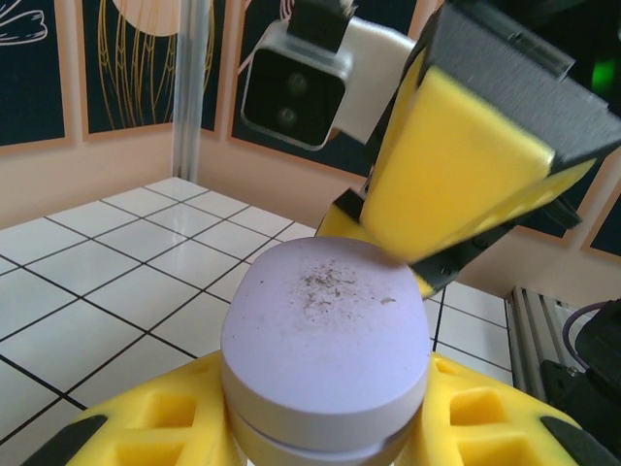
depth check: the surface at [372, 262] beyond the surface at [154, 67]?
no
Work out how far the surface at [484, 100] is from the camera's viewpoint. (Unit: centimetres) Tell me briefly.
Measured from the camera, the surface at [484, 100] is 8.2cm away.
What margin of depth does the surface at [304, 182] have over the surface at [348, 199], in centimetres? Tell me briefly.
The depth of the surface at [304, 182] exceeds that of the surface at [348, 199] by 60.6cm.
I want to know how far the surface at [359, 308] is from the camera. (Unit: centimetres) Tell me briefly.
Along the camera's viewing axis, the surface at [359, 308] is 7.1cm out.
